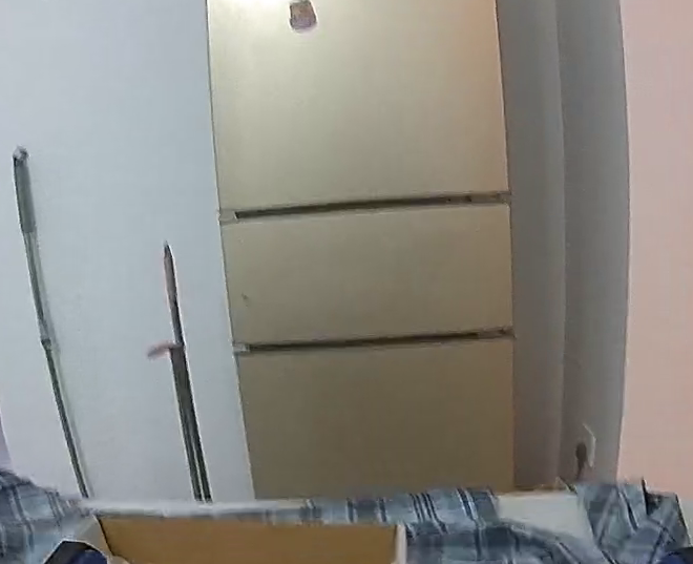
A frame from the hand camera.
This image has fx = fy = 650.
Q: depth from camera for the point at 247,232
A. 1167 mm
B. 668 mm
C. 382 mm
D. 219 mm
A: A. 1167 mm
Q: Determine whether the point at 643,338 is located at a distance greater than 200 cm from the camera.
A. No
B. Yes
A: A. No
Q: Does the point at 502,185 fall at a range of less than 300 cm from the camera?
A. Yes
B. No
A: A. Yes
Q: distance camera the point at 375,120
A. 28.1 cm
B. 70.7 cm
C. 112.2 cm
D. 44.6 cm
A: C. 112.2 cm
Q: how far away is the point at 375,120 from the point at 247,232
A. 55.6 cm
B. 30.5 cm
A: B. 30.5 cm
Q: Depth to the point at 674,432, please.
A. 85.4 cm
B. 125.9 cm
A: B. 125.9 cm
